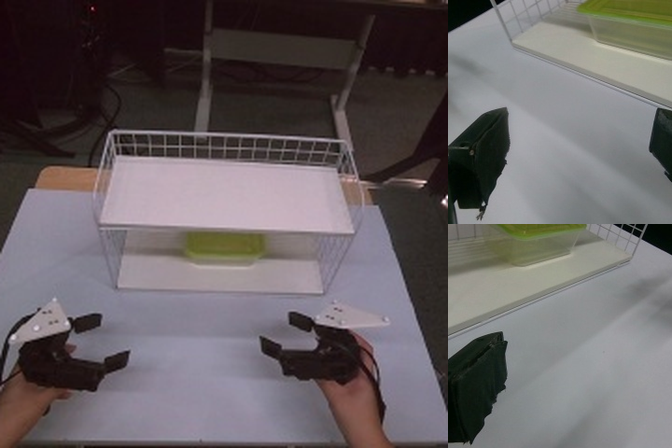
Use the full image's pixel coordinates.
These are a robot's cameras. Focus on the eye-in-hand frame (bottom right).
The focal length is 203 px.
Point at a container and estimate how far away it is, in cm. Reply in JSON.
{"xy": [537, 242], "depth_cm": 27.8}
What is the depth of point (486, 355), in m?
0.075
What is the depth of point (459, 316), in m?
0.199
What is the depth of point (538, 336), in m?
0.226
